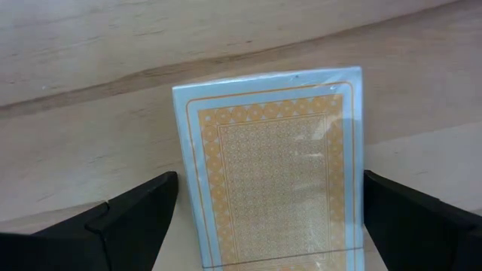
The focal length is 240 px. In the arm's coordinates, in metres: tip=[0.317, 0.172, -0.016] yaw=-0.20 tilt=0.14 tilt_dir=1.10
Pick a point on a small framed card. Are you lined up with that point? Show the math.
Small framed card: at (269, 126)
Spot straight below the gripper: (265, 180)
Error right in the image ≈ -0.001 m
Error up in the image ≈ 0.027 m
Image right, in the arm's axes = (cos(yaw), sin(yaw)) = (cos(-0.20), sin(-0.20)) = (0.980, -0.199)
Image up, in the arm's axes = (-sin(yaw), cos(yaw)) = (0.199, 0.980)
Move = error right × image right + error up × image up = -0.001 × (0.980, -0.199) + 0.027 × (0.199, 0.980) = (0.004, 0.027) m
Target = tip + move = (0.317, 0.172) + (0.004, 0.027) = (0.321, 0.199) m
Distance to move = √(0.004² + 0.027²) = 0.027 m
Lined up (within 0.02 m)? 0.027 ≥ 0.02, so no
